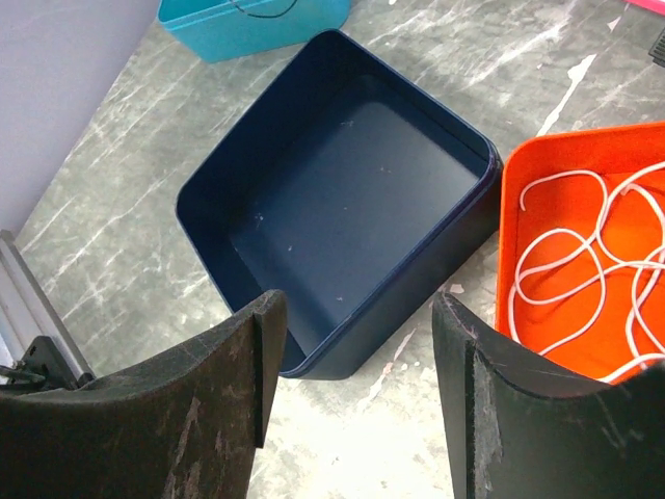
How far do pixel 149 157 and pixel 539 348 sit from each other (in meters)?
0.43

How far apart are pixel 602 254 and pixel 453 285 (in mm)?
88

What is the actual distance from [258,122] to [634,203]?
10.32 inches

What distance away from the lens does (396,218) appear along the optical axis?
0.32 m

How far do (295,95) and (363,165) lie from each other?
2.98 inches

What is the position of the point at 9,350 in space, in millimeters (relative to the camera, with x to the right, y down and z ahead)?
(-350, 110, 524)

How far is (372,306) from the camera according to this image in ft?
0.82

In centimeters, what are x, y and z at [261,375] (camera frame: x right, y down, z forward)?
(-1.8, 3.2, 11.8)

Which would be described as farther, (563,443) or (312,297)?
(312,297)

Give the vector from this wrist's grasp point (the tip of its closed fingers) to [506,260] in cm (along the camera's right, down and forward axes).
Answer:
(8.1, -1.2, 7.5)

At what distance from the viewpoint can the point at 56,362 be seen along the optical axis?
0.46 m

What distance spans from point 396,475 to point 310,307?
127 mm

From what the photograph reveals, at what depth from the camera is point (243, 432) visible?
0.10 meters

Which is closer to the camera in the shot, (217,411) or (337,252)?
(217,411)

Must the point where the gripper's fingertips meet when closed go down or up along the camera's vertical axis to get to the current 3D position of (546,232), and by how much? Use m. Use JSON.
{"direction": "up", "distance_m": 0.028}

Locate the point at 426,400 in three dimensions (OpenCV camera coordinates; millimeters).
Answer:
(58, 93, 273)

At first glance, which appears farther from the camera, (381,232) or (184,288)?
(184,288)

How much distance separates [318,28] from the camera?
0.40 metres

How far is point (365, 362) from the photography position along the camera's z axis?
0.986 ft

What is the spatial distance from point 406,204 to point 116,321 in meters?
0.31

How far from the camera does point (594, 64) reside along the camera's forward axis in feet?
0.89

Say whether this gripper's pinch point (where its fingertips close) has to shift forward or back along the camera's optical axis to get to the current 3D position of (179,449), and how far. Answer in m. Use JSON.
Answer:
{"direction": "back", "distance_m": 0.078}

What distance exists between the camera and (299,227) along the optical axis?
36.1 cm

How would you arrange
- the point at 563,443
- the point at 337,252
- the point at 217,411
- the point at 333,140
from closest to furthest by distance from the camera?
the point at 563,443
the point at 217,411
the point at 337,252
the point at 333,140

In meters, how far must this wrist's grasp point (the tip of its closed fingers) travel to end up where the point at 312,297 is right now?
0.19

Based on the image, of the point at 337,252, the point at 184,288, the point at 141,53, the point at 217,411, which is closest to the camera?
the point at 217,411

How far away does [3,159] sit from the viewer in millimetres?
567
